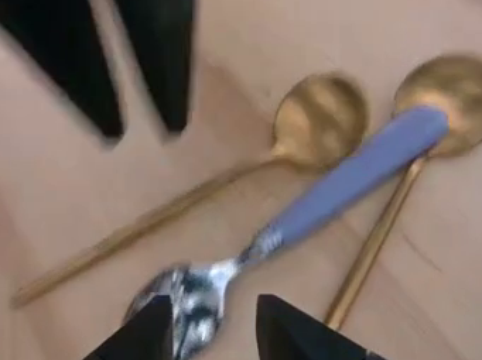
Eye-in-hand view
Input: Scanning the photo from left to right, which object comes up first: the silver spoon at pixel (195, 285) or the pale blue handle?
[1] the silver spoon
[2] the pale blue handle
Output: [1]
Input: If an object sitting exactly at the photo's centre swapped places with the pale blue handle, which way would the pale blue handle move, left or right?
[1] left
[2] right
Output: [1]
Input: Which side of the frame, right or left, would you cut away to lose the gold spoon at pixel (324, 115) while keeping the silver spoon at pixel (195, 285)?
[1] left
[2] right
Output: [2]
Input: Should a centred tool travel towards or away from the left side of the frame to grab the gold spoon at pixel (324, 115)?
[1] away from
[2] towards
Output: [1]
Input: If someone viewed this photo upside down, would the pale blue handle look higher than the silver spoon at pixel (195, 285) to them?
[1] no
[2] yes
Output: [1]
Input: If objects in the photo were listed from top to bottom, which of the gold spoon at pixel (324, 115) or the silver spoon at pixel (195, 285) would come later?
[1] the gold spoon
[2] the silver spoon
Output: [2]
